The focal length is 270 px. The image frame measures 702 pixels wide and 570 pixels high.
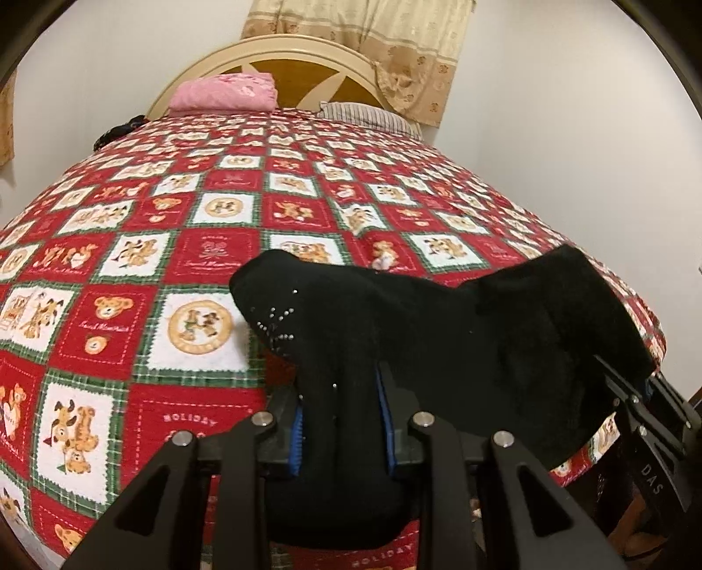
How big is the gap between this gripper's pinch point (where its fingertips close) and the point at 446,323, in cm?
7.1

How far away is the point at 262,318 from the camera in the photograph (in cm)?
13.3

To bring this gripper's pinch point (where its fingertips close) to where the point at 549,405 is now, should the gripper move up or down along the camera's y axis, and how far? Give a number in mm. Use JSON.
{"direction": "down", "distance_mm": 33}

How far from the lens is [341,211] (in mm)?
363

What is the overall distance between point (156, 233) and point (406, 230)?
315 millimetres

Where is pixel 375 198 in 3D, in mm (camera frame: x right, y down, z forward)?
(54, -166, 422)

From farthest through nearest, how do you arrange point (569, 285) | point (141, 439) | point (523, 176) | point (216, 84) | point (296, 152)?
1. point (523, 176)
2. point (216, 84)
3. point (296, 152)
4. point (569, 285)
5. point (141, 439)

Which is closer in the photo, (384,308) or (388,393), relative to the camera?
(388,393)

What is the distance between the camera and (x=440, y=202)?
0.490m

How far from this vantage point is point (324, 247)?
0.290 metres

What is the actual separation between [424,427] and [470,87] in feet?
7.582

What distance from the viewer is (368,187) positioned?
455 millimetres

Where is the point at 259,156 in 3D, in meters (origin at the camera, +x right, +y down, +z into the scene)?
(-0.167, -0.286, 0.468)

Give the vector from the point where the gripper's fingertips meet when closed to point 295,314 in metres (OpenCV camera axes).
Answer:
(-0.023, -0.027, 0.001)

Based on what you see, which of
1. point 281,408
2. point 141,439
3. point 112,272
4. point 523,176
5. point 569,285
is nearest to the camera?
point 281,408

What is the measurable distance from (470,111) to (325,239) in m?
2.115

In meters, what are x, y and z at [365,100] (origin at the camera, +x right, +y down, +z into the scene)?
(0.151, -1.315, 1.425)

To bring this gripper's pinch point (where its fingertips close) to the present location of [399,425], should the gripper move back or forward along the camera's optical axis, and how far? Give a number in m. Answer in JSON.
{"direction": "back", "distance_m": 0.056}

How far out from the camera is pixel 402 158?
756 mm

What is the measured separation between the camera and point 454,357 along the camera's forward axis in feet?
0.466

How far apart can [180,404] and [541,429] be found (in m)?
0.223

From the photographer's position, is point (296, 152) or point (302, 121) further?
point (302, 121)

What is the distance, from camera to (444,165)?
887 millimetres

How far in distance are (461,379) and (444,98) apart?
83.30 inches

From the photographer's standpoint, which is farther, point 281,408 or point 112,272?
point 112,272

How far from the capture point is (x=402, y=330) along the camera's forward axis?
0.142 metres

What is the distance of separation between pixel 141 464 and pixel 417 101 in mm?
2096
